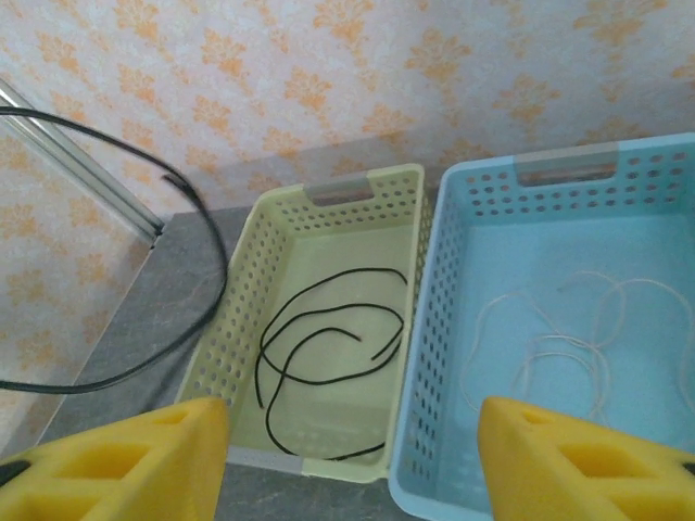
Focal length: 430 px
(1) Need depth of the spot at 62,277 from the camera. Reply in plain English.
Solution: Looks like 64.8 cm.
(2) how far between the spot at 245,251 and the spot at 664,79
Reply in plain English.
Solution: I get 42.5 cm.
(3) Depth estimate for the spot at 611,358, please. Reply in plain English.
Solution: It's 32.8 cm away.
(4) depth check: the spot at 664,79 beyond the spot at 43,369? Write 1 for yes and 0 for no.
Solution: 0
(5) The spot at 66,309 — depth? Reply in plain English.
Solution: Roughly 65.2 cm from the viewpoint.
